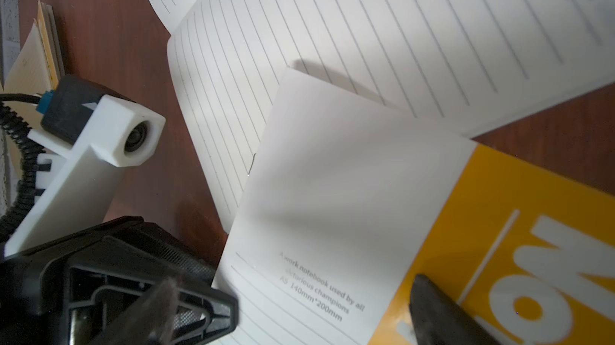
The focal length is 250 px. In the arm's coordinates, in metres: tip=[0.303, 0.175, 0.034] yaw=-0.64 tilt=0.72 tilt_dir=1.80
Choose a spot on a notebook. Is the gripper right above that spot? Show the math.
Notebook: pixel (376, 200)
Where the gripper would land: (327, 267)
Gap right in the picture: about 0.021 m
Gap up in the picture: about 0.031 m
Picture right, in the arm's axes = (cos(yaw), sin(yaw)) = (cos(-0.64), sin(-0.64)) = (0.802, -0.597)
Picture up, in the arm's axes = (-sin(yaw), cos(yaw)) = (0.597, 0.802)
Move = gap right * picture right + gap up * picture up = 0.021 * (0.802, -0.597) + 0.031 * (0.597, 0.802) = (0.035, 0.012) m
Target = tip + move = (0.303, 0.175) + (0.035, 0.012) = (0.338, 0.187) m
Distance to move = sqrt(0.035^2 + 0.012^2) = 0.037 m
Lined up (within 0.02 m)? 0.037 >= 0.02, so no
